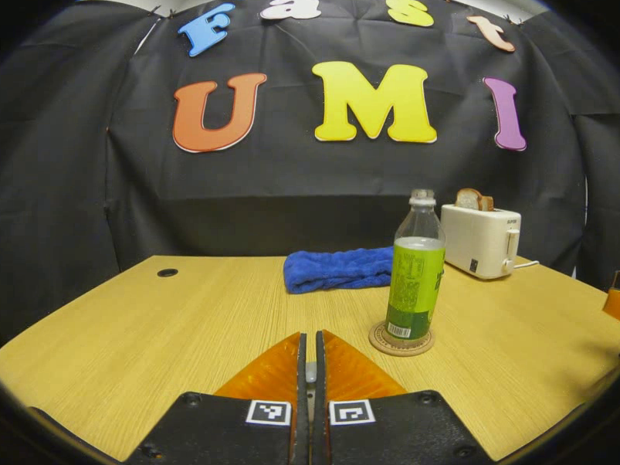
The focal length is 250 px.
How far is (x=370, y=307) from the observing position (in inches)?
14.33

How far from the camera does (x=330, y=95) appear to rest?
57.6cm

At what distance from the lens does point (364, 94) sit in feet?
1.86

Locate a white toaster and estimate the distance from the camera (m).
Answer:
(479, 241), 0.411 m

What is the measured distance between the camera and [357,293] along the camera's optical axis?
0.42m

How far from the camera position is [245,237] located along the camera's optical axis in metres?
0.64

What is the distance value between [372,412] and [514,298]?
17.53 inches

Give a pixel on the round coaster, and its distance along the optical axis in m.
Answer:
(401,341), 0.252 m

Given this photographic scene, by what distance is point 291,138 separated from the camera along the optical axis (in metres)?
0.60

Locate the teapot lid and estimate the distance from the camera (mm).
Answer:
[310, 373], 99 mm

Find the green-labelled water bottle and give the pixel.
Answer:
(416, 283)

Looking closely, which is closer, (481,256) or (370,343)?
(370,343)

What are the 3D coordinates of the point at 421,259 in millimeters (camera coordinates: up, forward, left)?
(-31, 231, -114)

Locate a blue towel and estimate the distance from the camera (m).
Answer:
[337,269], 0.446 m

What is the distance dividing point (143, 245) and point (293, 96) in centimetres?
67.1

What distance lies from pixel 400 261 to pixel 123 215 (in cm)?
79.5

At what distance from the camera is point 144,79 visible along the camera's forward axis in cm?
55.2

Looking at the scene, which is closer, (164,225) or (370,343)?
(370,343)

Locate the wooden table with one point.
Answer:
(163, 337)

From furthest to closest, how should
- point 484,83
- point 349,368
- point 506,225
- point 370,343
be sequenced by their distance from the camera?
1. point 484,83
2. point 506,225
3. point 370,343
4. point 349,368

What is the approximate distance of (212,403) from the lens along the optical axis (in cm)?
6.2

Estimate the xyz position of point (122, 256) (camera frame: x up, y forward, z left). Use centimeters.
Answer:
(-8.9, 63.7, 61.6)

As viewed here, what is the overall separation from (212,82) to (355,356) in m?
0.84
